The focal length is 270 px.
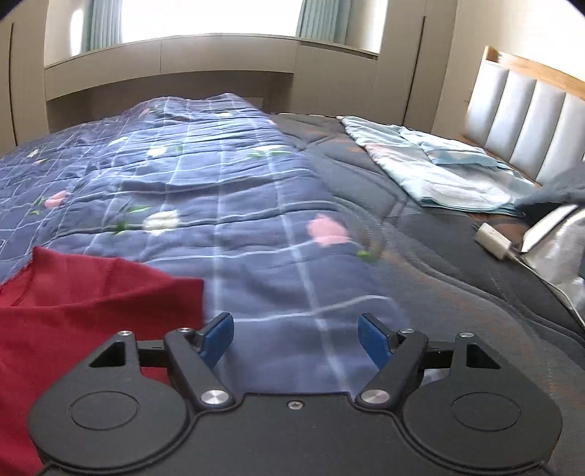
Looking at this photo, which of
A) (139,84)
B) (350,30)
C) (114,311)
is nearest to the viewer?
(114,311)

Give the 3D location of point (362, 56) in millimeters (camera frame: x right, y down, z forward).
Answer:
(362, -1076, 1204)

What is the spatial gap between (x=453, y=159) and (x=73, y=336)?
818mm

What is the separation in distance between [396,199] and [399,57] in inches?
54.30

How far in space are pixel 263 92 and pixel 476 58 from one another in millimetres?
1438

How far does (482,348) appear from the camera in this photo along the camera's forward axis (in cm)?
7.2

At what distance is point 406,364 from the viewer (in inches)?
2.73

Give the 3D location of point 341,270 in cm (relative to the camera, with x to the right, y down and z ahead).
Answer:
(3.6, 1.5, 22.1)

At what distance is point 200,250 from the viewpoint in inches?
9.26

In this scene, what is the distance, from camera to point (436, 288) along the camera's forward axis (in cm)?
28.3

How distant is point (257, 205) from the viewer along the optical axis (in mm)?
295

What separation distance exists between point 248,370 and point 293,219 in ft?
0.529

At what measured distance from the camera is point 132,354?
0.230ft

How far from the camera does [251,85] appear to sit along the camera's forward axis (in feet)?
5.162

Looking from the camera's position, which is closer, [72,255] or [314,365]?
[314,365]

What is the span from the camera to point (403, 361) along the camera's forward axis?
0.072m

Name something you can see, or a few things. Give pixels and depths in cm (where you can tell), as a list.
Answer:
- folded pale blue sheet [439,172]: 55.9 cm
- white charger plug [494,245]: 35.4 cm
- dark quilted mattress [457,256]: 34.0 cm
- padded grey headboard [530,121]

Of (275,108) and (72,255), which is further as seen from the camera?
(275,108)
